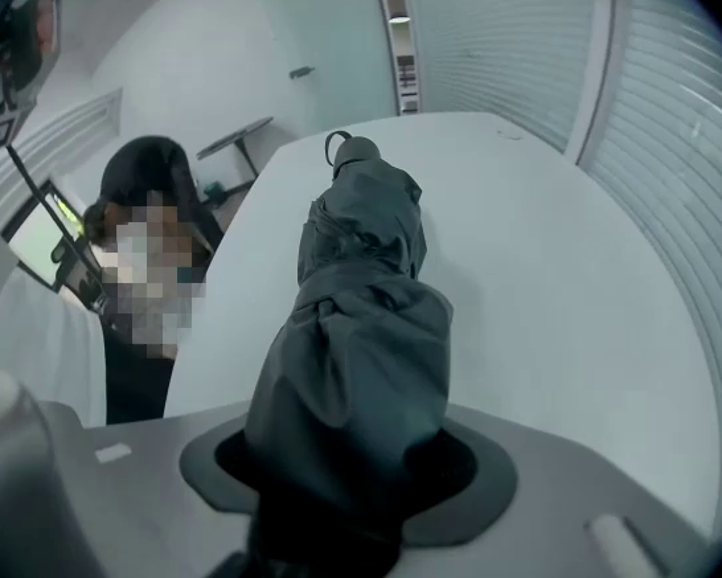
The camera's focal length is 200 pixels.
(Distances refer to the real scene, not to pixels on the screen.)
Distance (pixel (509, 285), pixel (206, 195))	296.0 cm
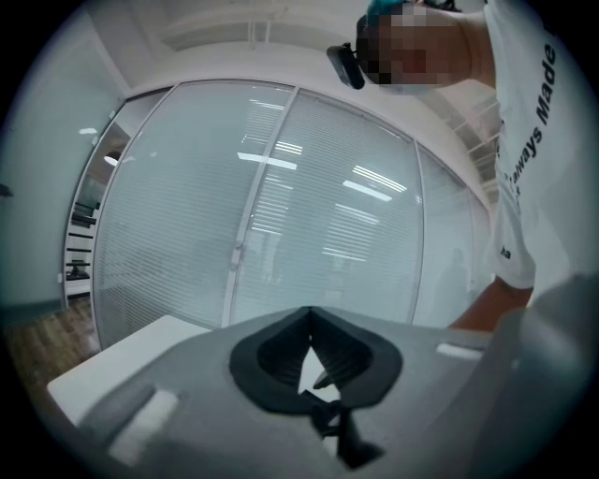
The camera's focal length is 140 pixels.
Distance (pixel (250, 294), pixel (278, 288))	12.8 cm
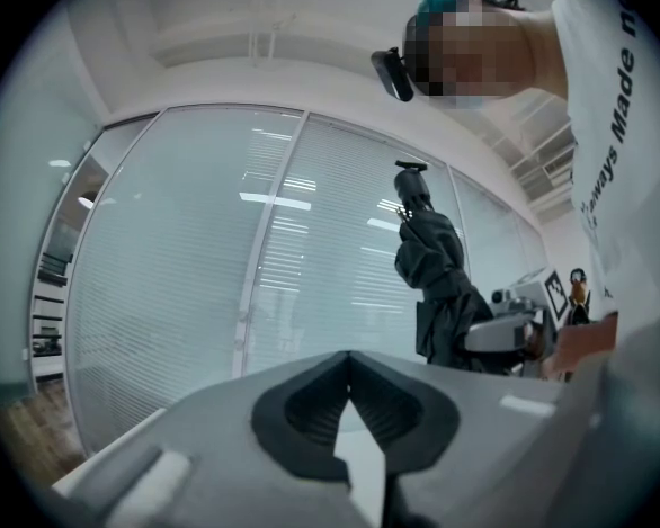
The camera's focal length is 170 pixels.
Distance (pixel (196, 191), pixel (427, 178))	131.1 cm
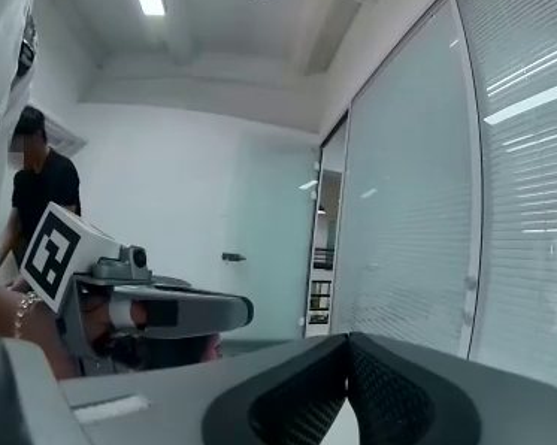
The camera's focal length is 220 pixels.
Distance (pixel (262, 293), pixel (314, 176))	137.4 cm
